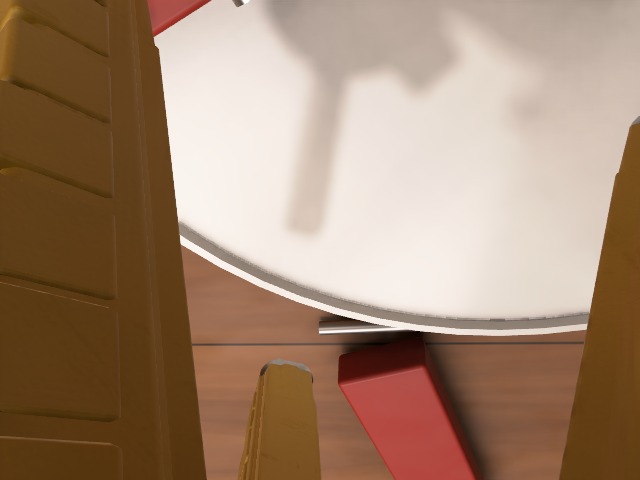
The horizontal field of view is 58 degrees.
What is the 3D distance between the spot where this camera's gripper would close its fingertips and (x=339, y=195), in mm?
45

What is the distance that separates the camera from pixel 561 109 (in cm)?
15.9

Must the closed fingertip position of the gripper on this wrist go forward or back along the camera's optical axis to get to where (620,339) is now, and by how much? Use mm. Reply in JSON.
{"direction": "back", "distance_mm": 58}

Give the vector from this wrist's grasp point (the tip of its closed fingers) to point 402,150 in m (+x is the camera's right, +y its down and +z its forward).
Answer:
(0.017, -0.015, 0.034)

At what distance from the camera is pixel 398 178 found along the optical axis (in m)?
0.175

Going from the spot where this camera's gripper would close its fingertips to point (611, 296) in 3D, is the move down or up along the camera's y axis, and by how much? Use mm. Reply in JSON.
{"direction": "down", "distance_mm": 19}

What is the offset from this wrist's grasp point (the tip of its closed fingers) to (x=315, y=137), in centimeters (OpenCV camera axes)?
(-0.8, -1.9, 3.3)

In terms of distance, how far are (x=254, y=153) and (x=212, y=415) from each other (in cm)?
15.5

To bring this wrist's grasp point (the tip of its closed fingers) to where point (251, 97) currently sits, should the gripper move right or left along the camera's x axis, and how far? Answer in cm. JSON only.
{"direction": "left", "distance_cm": 2.6}

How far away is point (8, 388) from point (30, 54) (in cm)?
4.2

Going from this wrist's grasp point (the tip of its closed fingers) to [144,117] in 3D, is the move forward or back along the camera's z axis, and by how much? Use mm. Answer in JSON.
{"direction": "back", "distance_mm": 54}

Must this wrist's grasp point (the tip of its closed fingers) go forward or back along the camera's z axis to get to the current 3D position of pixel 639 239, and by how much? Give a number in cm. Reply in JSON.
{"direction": "back", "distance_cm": 4.6}

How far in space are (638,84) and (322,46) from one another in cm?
8.4

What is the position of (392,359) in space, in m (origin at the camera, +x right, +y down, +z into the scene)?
(0.028, 0.046, 0.227)

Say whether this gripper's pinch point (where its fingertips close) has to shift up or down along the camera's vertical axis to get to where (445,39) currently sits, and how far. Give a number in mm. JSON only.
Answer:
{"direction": "up", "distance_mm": 41}

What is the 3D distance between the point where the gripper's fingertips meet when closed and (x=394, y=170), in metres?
0.042

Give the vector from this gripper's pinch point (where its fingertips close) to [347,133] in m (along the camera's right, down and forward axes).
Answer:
(0.001, -0.020, 0.031)

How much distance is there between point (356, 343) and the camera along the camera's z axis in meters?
0.241

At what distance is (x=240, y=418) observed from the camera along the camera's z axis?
0.277m

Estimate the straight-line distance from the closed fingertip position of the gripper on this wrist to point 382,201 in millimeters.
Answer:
47
